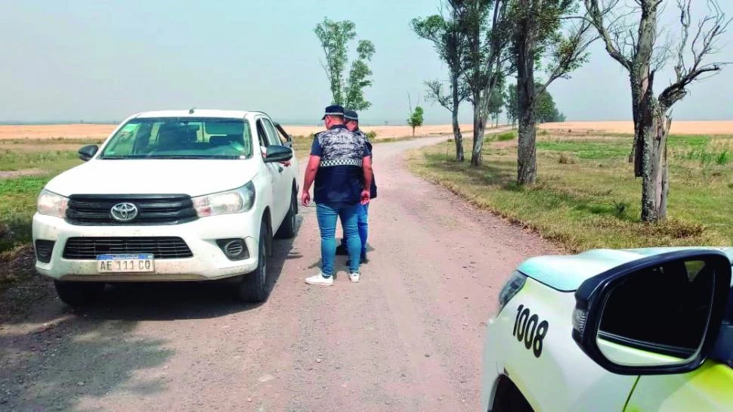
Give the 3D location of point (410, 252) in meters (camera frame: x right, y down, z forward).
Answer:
(0.59, 0.61, 7.73)

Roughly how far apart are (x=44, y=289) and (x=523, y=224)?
676 cm

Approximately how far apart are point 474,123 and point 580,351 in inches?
927

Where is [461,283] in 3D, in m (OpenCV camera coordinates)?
(1.02, 0.83, 6.24)

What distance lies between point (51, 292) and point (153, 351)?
2146 mm

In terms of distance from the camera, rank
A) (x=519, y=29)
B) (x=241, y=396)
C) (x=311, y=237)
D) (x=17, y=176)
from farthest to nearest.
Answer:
(x=17, y=176), (x=519, y=29), (x=311, y=237), (x=241, y=396)

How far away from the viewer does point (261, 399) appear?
12.2 feet

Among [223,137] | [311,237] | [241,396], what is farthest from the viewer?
[311,237]

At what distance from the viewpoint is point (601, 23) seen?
9.76 metres

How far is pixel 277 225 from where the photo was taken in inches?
267

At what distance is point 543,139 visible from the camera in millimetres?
55594

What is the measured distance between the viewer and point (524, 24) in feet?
47.2

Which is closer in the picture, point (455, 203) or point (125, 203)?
point (125, 203)

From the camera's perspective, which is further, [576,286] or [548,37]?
[548,37]

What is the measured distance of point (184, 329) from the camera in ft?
16.1

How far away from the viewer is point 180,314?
17.3ft

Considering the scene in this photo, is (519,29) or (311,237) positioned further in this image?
(519,29)

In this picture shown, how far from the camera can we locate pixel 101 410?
3.54 metres

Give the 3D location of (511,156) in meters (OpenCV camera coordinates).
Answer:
(7.79, -2.67, 31.23)

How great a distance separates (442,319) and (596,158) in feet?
83.8

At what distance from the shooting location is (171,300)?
568cm

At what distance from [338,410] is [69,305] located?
3184 mm

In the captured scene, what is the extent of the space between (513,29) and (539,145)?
2778cm
